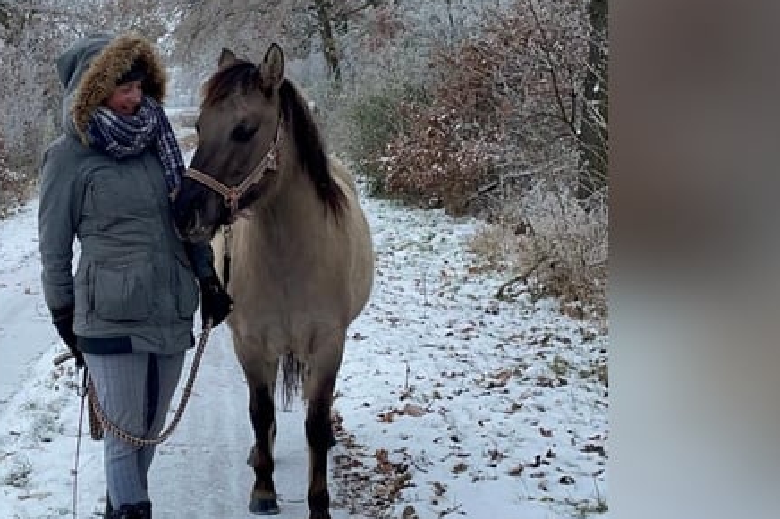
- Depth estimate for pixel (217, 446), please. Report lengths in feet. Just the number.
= 13.5
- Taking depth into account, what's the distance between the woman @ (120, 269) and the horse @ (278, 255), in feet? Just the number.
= 2.2
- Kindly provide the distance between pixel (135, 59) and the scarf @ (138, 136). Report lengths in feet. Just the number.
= 0.7
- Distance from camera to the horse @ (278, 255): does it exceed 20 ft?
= no
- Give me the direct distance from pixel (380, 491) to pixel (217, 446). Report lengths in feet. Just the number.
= 2.0
